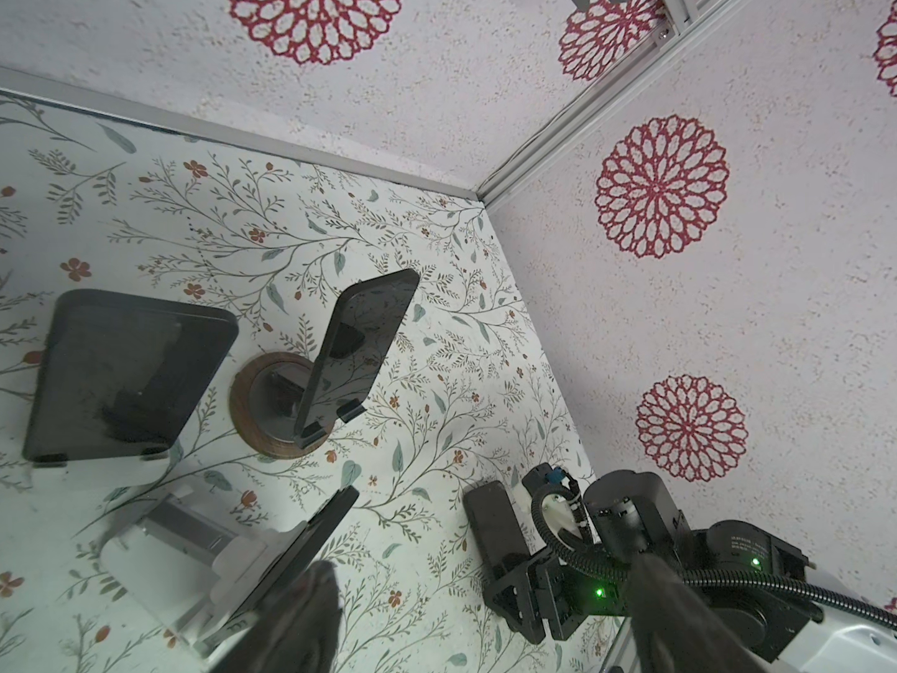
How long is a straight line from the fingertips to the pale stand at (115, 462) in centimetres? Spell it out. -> Thirty-one centimetres.
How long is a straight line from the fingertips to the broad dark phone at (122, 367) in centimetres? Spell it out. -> Twenty-three centimetres.
